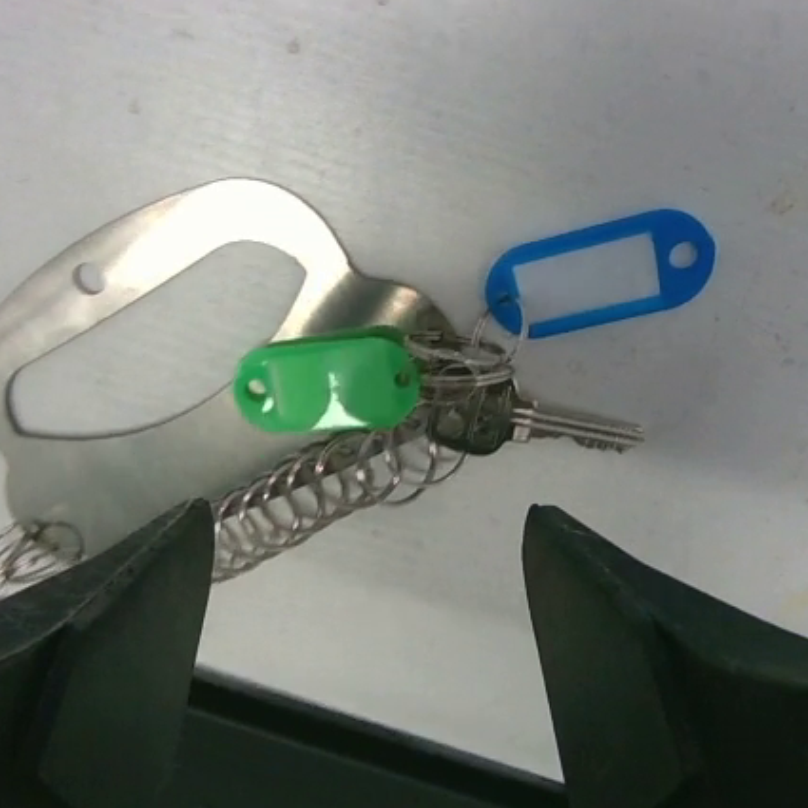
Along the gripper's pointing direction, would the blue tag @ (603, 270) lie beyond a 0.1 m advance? No
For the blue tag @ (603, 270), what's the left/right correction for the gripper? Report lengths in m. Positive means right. +0.051
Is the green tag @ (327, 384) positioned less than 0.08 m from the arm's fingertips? Yes
